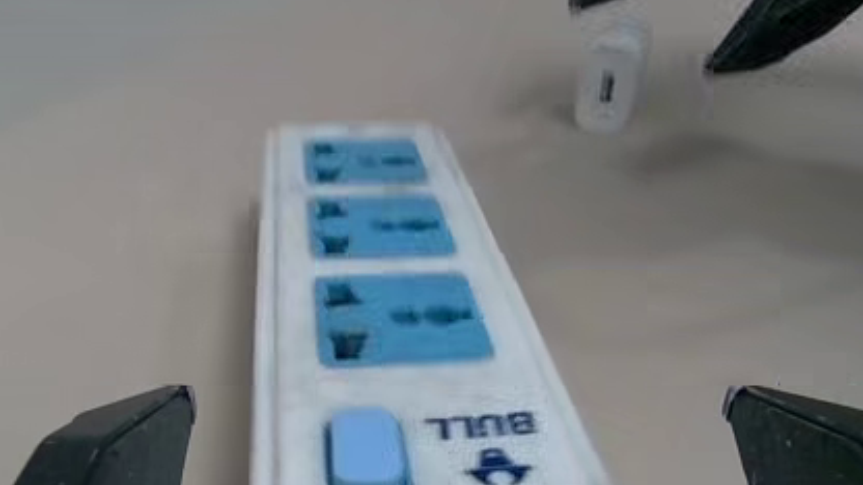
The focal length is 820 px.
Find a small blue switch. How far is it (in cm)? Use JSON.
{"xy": [366, 440], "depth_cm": 13.3}
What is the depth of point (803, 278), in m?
0.256
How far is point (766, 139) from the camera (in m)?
0.351
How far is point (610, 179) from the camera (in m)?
0.312
